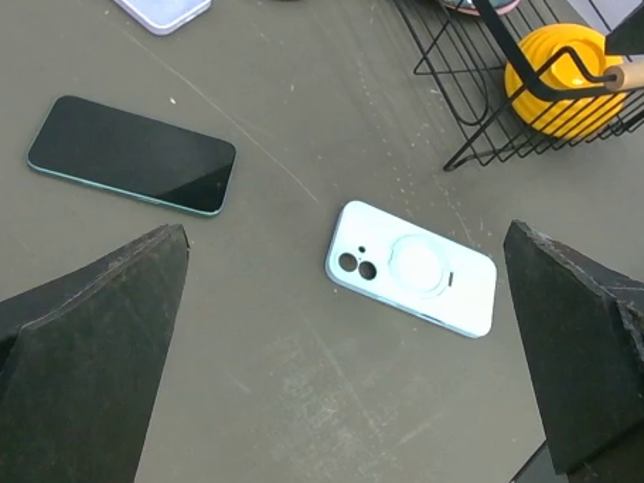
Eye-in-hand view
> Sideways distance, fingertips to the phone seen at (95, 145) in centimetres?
Left by 19.1 cm
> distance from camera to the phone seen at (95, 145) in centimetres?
42.3 cm
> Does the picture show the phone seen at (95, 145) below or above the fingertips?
Above
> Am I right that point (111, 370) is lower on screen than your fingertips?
Yes
